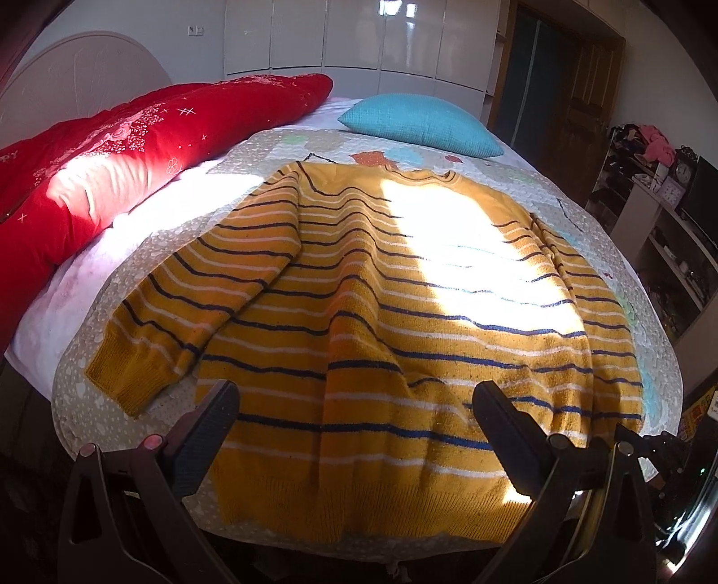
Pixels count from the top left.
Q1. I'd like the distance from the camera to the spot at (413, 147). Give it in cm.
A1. 57.6 cm

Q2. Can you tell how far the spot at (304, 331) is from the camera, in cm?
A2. 21.7 cm

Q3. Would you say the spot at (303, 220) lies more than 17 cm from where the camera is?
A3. yep

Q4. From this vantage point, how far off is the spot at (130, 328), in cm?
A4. 18.1 cm

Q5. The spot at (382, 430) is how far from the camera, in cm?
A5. 15.3 cm

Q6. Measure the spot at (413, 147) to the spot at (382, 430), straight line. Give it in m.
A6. 0.626 m

